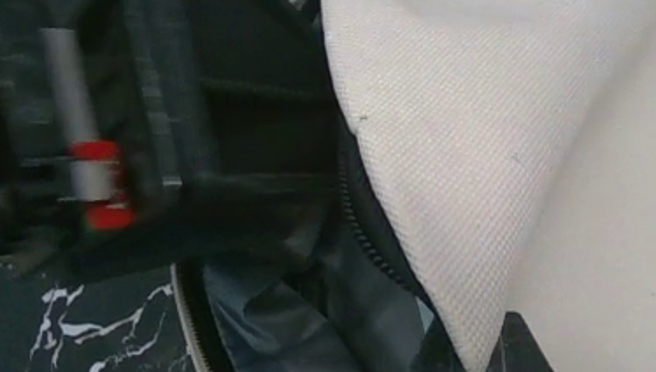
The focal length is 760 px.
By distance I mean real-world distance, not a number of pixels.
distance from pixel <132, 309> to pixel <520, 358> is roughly 306 mm
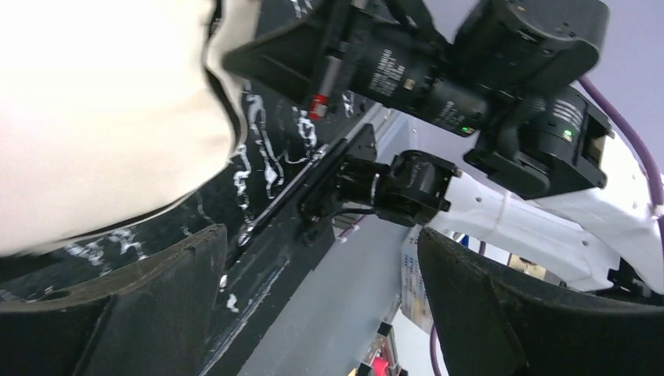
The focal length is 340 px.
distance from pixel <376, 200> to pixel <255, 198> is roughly 155 mm
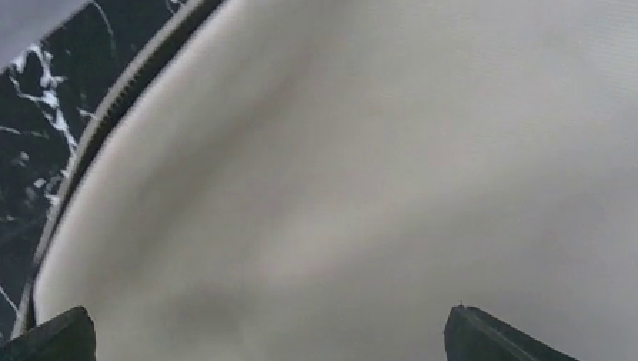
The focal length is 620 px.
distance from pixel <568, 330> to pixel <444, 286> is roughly 40 mm
